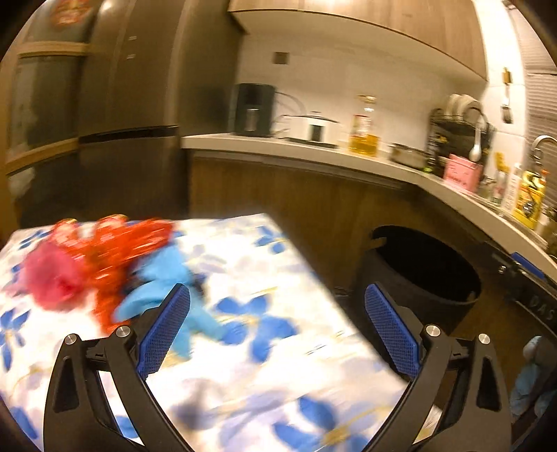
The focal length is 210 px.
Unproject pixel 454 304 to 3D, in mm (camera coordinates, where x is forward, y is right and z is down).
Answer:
(174, 205, 89)

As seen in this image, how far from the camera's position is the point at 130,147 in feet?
2.264

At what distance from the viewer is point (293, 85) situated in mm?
1096

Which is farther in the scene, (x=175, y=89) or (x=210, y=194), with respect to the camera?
(x=210, y=194)

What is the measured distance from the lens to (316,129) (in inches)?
36.00

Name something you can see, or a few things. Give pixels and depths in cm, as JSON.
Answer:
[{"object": "white cloth", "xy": [261, 348], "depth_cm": 20.1}]

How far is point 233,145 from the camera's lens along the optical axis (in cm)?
76.5

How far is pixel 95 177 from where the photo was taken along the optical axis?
2.546ft

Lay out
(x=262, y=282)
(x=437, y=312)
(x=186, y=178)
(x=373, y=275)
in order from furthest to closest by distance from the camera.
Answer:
(x=186, y=178)
(x=262, y=282)
(x=373, y=275)
(x=437, y=312)

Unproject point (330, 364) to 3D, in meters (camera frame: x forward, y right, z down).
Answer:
(0.189, 0.057, 0.145)

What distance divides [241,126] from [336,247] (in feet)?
2.458

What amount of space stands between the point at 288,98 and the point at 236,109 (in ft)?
1.163

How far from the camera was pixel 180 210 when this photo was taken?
0.873 meters

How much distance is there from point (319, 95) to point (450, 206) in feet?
3.271

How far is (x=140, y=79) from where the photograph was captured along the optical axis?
0.564m

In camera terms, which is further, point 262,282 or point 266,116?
point 266,116

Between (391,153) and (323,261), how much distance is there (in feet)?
2.456

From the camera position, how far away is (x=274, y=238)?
435 mm
